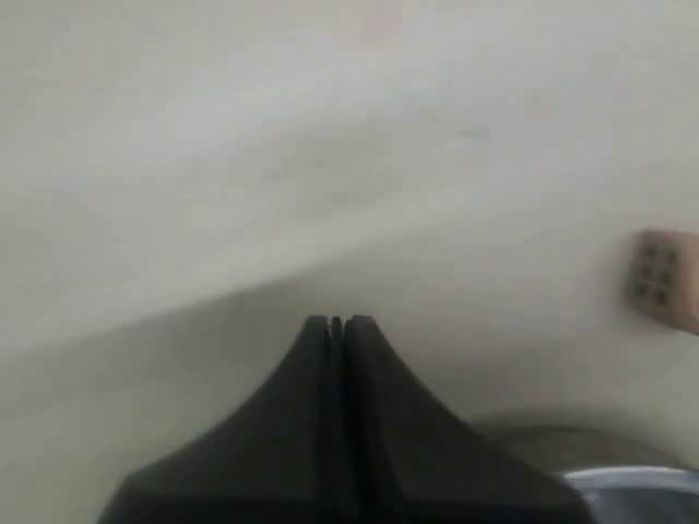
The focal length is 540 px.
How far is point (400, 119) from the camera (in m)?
0.181
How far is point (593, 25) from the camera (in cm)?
17.8
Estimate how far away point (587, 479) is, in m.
0.152
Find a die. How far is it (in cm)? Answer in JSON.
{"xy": [661, 278], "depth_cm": 17.4}
